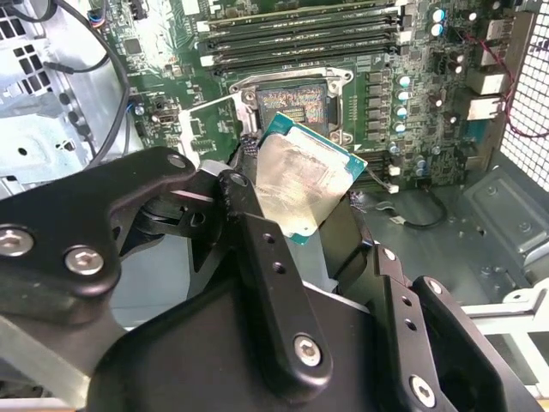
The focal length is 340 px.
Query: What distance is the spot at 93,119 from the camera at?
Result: Roughly 12.5 inches from the viewpoint.
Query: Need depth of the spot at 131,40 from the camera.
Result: It's about 10.5 inches away.
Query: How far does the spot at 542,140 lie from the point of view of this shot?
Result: I'd estimate 8.8 inches.
